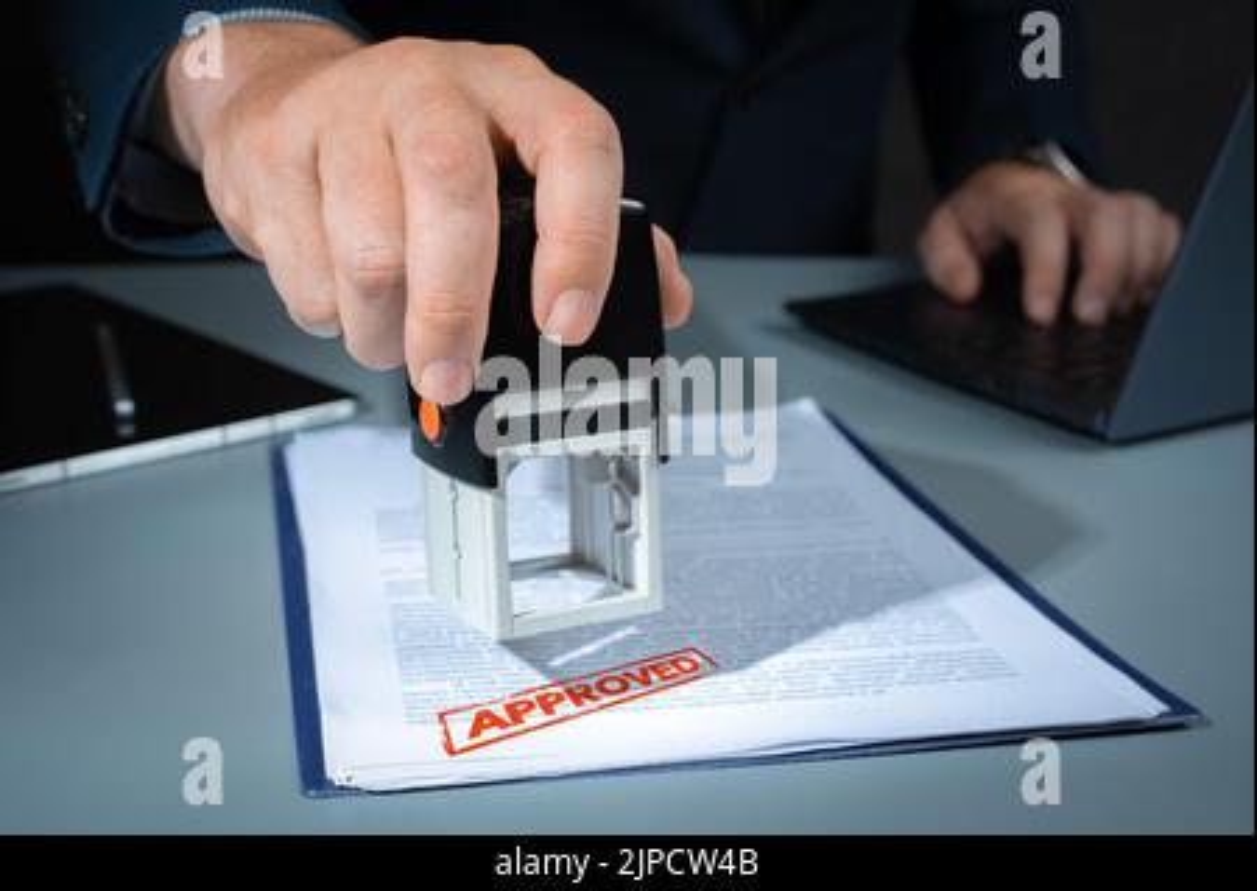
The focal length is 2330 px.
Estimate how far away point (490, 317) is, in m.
0.531
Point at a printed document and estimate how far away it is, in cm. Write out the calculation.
Location: (738, 621)
Endpoints: (311, 613), (1166, 705)
Span in pixels = √((1166 - 311)² + (705 - 613)²) = 860 px
Actual span ≈ 21.8 cm
Depth = focal length × actual span / span in pixels = 2330 × 21.8 / 860 = 59.1 cm
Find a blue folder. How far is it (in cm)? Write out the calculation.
Location: (951, 741)
Endpoints: (289, 641), (1202, 716)
Span in pixels = √((1202 - 289)² + (716 - 641)²) = 916 px
Actual span ≈ 22.0 cm
Depth = focal length × actual span / span in pixels = 2330 × 22.0 / 916 = 56.0 cm
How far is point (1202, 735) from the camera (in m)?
0.554
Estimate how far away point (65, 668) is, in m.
0.586
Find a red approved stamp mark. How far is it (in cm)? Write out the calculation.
Location: (568, 699)
Endpoints: (442, 735), (713, 660)
Span in pixels = √((713 - 442)² + (735 - 660)²) = 281 px
Actual span ≈ 6.7 cm
Depth = focal length × actual span / span in pixels = 2330 × 6.7 / 281 = 55.6 cm
